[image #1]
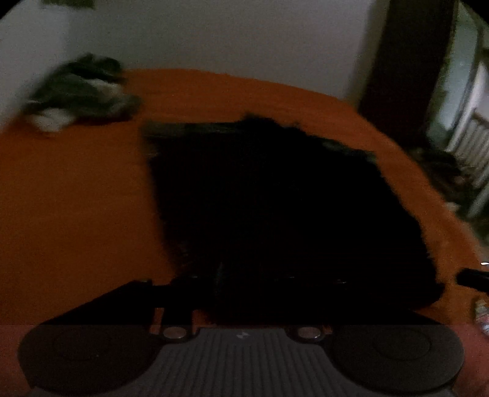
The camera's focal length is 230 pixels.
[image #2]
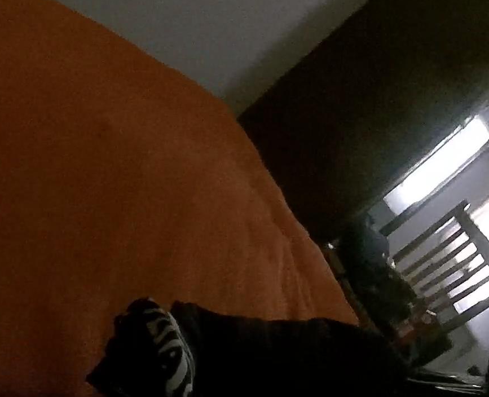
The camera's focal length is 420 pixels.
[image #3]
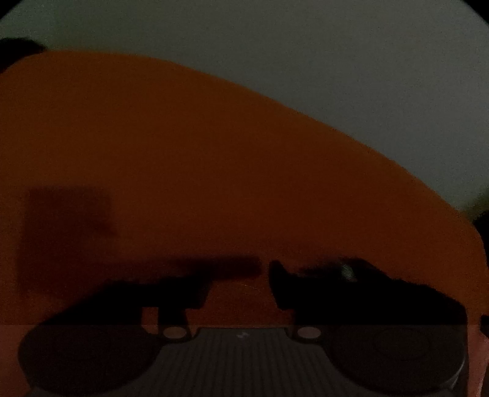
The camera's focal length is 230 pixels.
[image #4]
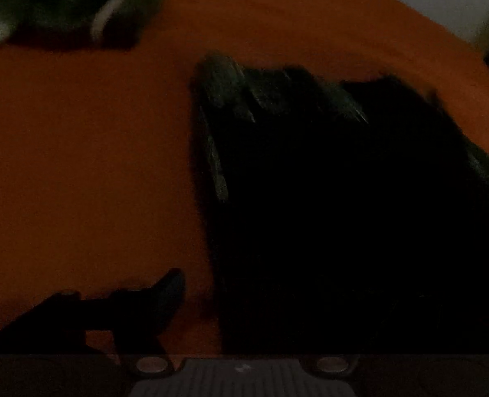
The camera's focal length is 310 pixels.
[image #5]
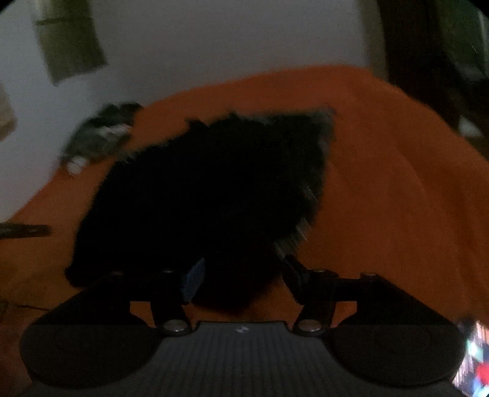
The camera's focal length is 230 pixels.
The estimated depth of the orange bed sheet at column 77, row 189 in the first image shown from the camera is 28.7cm.
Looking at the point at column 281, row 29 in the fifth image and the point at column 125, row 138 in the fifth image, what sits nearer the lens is the point at column 125, row 138 in the fifth image.
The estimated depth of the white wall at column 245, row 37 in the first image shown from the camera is 100.5cm.
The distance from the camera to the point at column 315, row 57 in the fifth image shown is 112.2cm.
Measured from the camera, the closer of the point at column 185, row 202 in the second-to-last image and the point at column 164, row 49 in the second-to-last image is the point at column 185, row 202 in the second-to-last image.
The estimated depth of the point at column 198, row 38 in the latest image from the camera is 108.4cm.
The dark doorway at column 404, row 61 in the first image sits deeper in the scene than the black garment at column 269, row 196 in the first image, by 56.8cm.
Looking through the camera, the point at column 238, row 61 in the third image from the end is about 31.5cm away.
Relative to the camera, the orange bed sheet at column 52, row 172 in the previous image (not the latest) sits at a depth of 19.9cm.
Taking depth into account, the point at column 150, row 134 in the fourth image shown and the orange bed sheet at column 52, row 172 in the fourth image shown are 8.5cm apart.
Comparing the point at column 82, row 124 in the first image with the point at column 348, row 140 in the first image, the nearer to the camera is the point at column 82, row 124 in the first image.
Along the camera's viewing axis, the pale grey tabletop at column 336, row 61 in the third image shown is 30.6cm out.
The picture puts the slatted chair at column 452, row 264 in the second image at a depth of 149.0cm.
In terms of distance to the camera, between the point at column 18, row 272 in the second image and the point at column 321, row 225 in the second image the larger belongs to the point at column 321, row 225 in the second image.
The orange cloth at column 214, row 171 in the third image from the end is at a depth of 23.1cm.
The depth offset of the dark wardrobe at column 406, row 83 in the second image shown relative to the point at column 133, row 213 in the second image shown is 84.1cm.
